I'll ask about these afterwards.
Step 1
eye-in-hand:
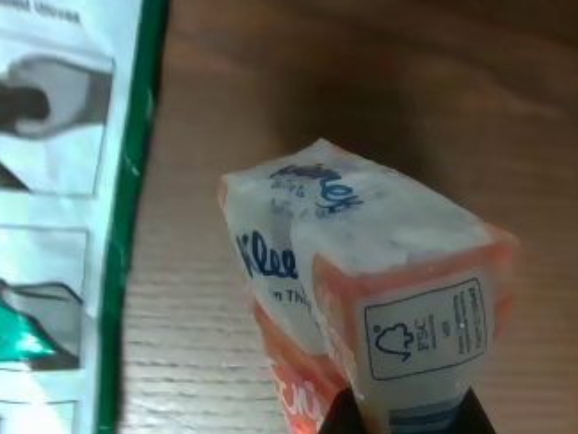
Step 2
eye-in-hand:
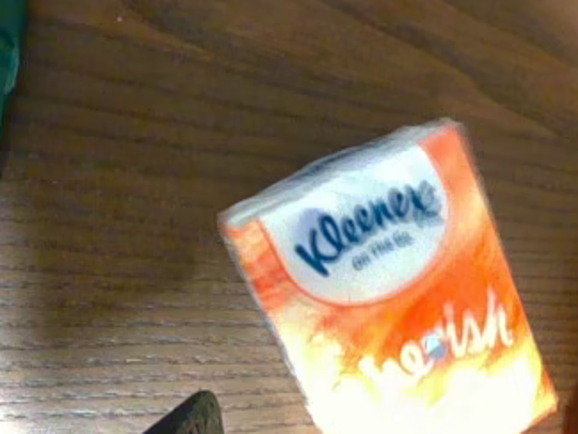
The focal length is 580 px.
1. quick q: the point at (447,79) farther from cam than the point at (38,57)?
yes
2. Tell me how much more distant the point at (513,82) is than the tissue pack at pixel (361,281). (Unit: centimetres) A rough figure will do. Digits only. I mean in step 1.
10
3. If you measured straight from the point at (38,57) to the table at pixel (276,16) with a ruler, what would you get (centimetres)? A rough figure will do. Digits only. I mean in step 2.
5
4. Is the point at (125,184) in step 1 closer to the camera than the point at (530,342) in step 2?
no
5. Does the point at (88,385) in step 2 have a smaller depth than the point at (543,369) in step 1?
yes
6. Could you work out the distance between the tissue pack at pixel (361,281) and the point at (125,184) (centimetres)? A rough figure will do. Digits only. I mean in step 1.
11
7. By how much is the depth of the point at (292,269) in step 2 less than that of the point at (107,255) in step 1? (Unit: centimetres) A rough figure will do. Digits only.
6
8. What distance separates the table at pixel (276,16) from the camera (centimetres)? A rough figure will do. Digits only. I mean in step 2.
13
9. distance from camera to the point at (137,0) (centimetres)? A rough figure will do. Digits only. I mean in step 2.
12
